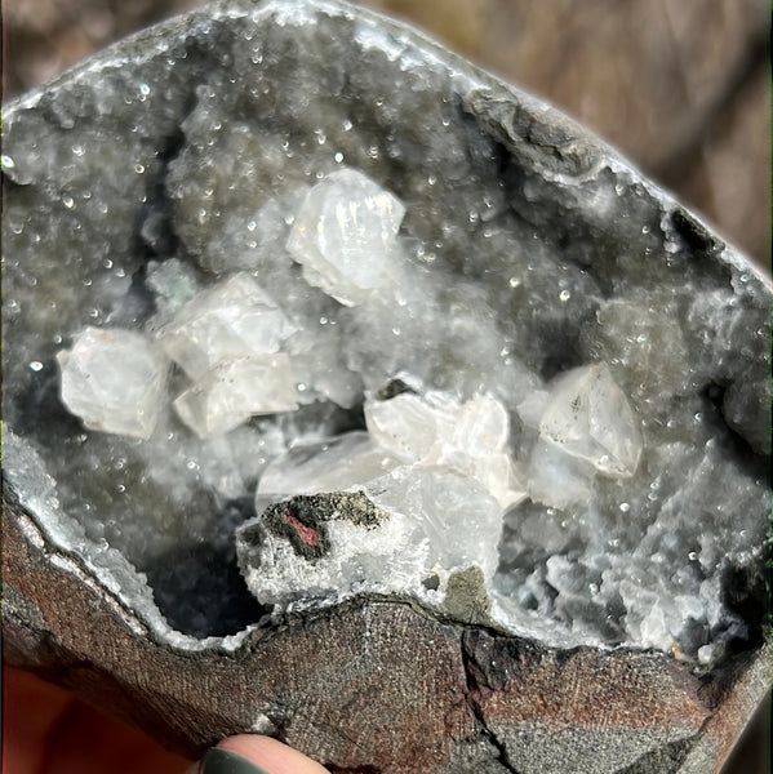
how long the clear calcite crystal at (372, 539) is, in mm?
35 mm end to end.

Depth of the clear calcite crystal at (372, 539) from the viewer, in mm?
Looks like 183 mm.

